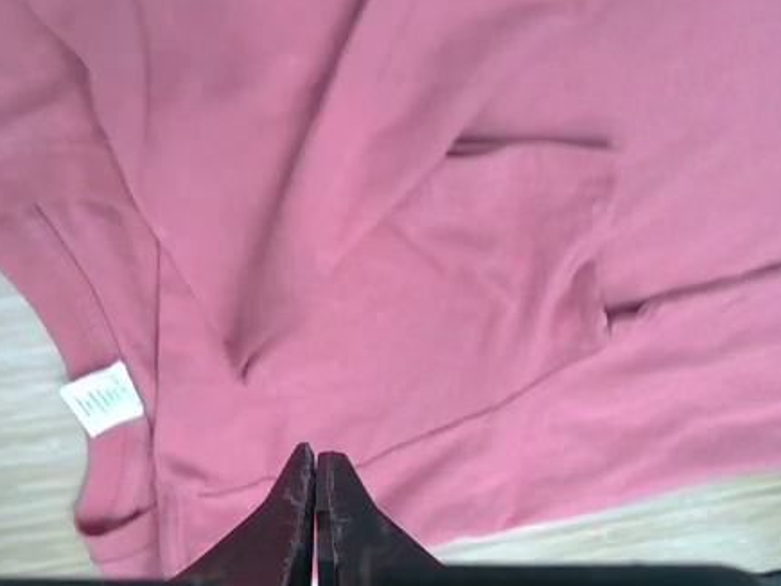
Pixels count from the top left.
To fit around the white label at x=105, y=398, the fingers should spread 0.029 metres.
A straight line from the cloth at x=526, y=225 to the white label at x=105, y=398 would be 0.202 metres long.
